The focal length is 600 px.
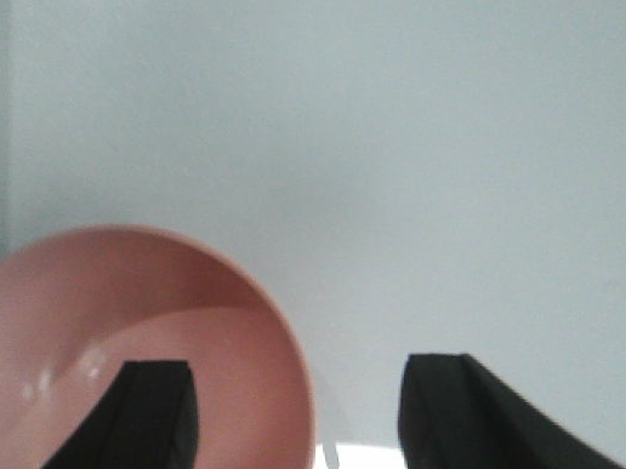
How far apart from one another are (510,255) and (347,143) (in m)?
0.086

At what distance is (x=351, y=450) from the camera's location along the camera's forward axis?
258 mm

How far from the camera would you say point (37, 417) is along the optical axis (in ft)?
0.771

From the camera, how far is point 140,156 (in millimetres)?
254

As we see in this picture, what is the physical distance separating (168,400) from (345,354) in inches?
6.71

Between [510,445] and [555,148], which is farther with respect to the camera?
[555,148]

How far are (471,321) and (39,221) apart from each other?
0.190 meters

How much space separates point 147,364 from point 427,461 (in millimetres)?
50

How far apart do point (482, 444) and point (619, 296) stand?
211 millimetres

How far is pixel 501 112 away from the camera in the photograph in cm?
26.9

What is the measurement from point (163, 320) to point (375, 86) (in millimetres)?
135

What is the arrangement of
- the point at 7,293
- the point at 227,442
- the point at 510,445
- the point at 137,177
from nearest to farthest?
1. the point at 510,445
2. the point at 7,293
3. the point at 227,442
4. the point at 137,177

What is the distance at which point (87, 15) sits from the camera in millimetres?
254

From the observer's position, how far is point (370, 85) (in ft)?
0.868

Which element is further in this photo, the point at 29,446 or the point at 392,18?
the point at 392,18

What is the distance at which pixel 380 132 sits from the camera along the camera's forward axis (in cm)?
26.4

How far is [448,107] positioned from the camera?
267 millimetres

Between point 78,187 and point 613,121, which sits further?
point 613,121

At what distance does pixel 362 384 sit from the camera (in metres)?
0.259

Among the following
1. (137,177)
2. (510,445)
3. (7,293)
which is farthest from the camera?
(137,177)

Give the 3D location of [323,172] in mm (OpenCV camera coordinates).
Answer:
(4, -27, 262)

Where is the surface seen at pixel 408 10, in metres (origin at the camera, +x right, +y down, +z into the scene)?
(0.042, -0.098, 0.267)

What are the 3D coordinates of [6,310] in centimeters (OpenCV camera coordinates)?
(-10.3, 2.6, 19.8)
